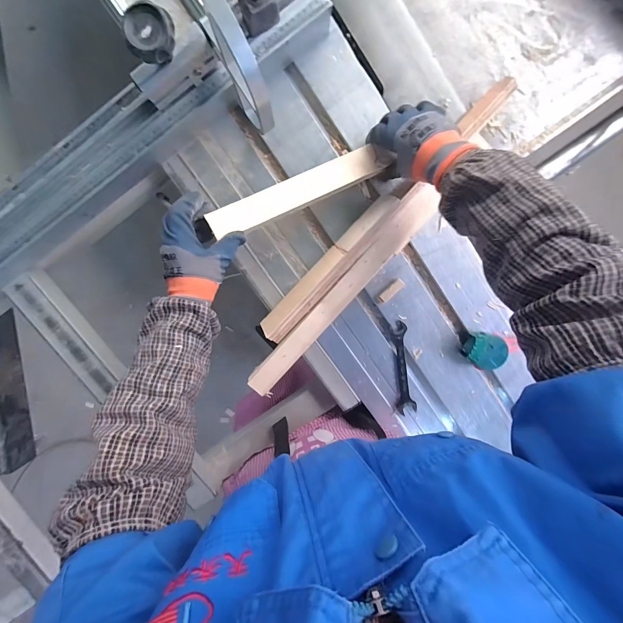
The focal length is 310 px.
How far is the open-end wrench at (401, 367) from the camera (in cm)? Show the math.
Edge pixels: (398, 319), (404, 414)
Physical size across the view ≈ 17.3 cm
Apparent size = √((404 - 398)² + (414 - 319)²) = 95 px
Distance = focal length · physical size / apparent size = 310 · 17.3 / 95 = 56.5 cm
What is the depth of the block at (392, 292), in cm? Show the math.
Edge pixels: (379, 302), (402, 280)
Physical size across the view ≈ 5.7 cm
Apparent size = √((402 - 379)² + (302 - 280)²) = 32 px
Distance = focal length · physical size / apparent size = 310 · 5.7 / 32 = 55.2 cm
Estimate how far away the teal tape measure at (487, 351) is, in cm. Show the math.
Edge pixels: (460, 351), (509, 351)
Physical size across the view ≈ 8.6 cm
Apparent size = 509 - 460 = 49 px
Distance = focal length · physical size / apparent size = 310 · 8.6 / 49 = 54.4 cm
